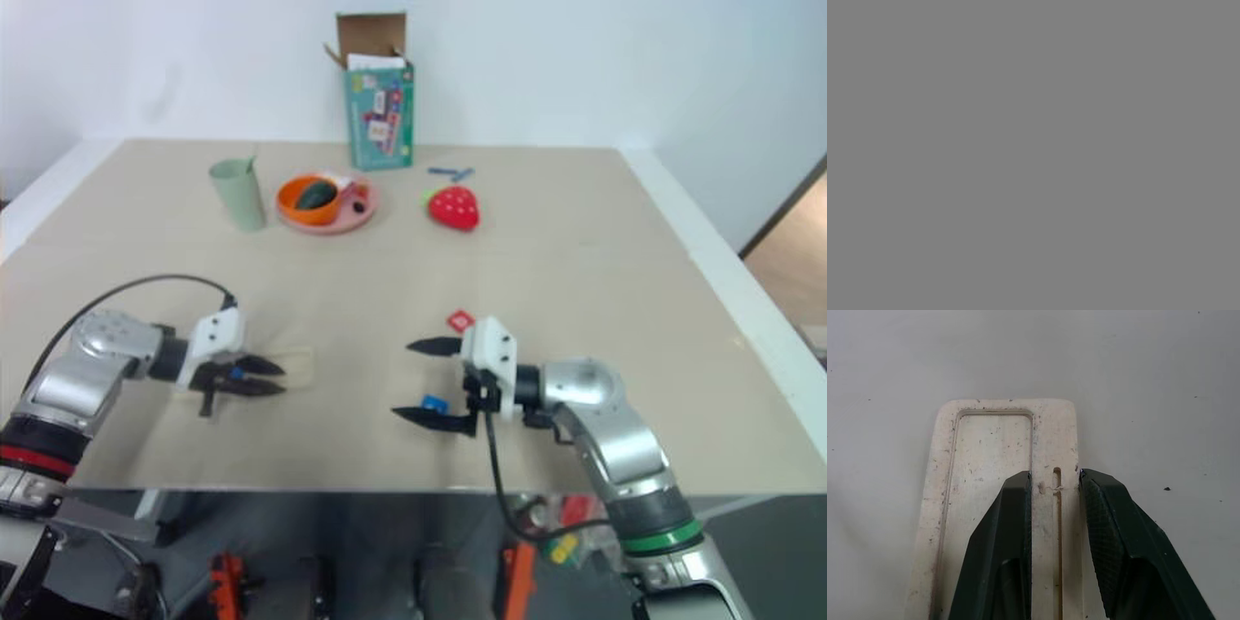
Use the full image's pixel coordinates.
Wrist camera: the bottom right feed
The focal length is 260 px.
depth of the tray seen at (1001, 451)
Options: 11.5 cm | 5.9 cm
11.5 cm
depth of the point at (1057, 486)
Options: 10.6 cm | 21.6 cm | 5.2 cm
10.6 cm
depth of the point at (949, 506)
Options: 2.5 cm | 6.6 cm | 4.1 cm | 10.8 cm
10.8 cm
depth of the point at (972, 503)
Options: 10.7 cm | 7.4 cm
10.7 cm
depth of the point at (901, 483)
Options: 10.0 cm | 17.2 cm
10.0 cm
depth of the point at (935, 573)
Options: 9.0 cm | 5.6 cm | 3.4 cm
9.0 cm
